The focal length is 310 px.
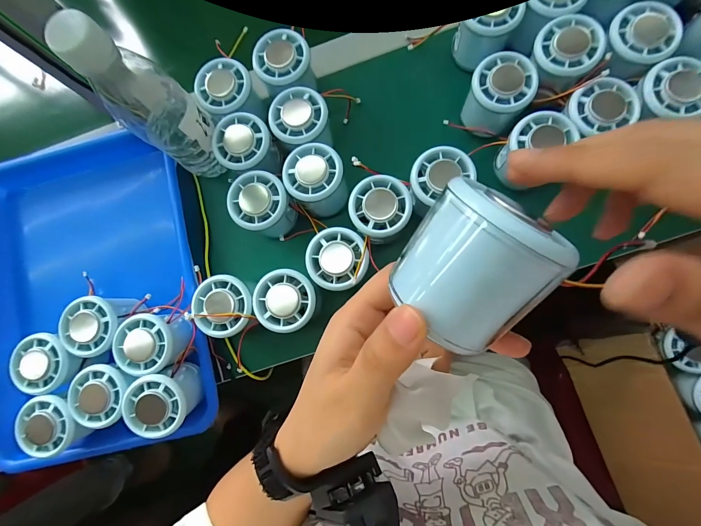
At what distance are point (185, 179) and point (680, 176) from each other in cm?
38.7

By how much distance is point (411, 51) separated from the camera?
1.157 ft

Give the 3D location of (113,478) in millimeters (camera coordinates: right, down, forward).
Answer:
(-700, 636, 929)

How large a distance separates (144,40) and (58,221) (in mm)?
819

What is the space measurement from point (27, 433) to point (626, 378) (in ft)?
2.21

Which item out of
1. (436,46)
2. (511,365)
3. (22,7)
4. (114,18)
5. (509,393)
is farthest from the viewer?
(114,18)

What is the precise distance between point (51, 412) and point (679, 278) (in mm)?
445

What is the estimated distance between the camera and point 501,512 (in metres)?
0.21

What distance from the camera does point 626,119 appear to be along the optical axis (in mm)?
275

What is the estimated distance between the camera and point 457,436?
11.98 inches

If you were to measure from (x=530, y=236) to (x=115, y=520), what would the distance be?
1.33m

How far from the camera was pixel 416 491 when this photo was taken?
0.860 feet

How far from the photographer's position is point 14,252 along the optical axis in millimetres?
375

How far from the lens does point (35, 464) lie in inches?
12.81

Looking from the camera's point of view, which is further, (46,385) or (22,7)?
(46,385)

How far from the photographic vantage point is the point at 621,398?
0.42 meters

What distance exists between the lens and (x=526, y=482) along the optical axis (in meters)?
0.23

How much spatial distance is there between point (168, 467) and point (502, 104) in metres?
1.34

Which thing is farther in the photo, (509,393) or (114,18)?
(114,18)

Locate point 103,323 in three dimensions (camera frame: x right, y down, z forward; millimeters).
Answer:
(-234, 58, 298)

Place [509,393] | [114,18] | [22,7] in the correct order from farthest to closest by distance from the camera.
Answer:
[114,18] > [509,393] > [22,7]

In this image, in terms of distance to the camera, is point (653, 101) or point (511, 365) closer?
point (653, 101)

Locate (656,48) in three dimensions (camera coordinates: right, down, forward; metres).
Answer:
(0.272, -0.191, 0.280)
